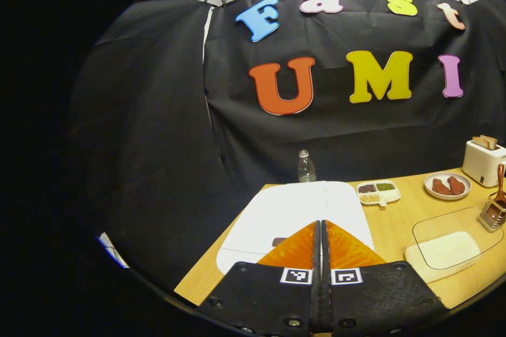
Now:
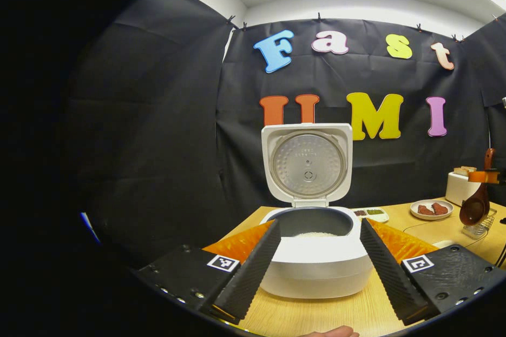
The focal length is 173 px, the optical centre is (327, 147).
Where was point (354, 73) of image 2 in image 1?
[352, 31]
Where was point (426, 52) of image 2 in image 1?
[432, 10]
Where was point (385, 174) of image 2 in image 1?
[396, 141]
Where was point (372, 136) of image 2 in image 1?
[379, 97]
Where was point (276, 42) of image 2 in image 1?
[260, 10]
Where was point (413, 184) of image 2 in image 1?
[428, 150]
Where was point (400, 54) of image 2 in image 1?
[403, 11]
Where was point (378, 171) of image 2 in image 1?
[388, 136]
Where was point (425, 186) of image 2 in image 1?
[441, 152]
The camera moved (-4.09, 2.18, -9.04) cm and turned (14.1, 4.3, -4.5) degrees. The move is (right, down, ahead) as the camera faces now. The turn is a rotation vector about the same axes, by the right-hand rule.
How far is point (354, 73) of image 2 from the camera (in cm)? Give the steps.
Match in image 1: (352, 31)
Lens distortion: too large to triangulate
Estimated depth ≈ 83.8 cm
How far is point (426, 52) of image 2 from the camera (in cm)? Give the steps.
Match in image 1: (432, 10)
Lens distortion: too large to triangulate
Estimated depth ≈ 83.7 cm
